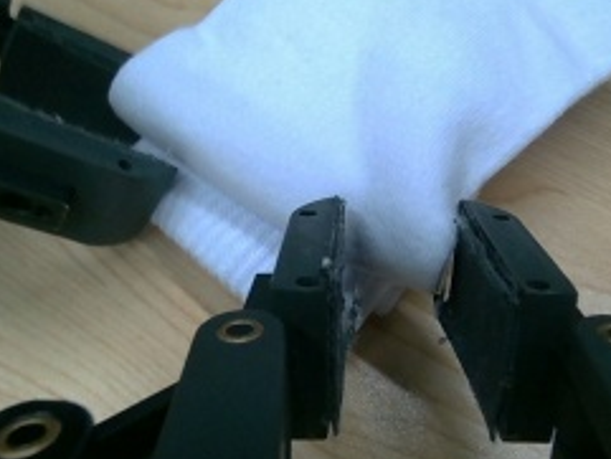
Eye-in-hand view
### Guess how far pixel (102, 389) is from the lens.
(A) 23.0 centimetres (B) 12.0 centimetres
B

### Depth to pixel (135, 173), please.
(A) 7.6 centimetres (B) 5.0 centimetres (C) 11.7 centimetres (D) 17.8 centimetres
C

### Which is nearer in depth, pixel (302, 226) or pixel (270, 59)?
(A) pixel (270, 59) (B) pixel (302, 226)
B

